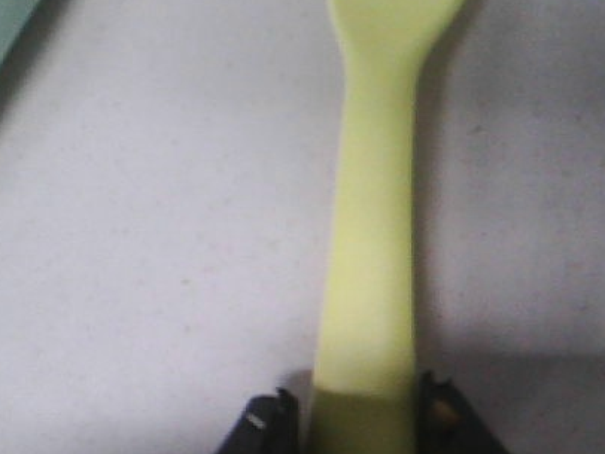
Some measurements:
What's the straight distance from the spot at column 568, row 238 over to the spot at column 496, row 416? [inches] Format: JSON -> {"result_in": 1.3}
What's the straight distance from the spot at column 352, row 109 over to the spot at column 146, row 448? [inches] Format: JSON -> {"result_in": 2.8}
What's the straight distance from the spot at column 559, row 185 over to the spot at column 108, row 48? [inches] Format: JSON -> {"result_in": 3.4}
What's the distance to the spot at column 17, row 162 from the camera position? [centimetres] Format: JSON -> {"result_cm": 14.0}
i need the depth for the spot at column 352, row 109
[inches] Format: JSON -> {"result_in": 4.9}
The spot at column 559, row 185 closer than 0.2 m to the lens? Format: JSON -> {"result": true}
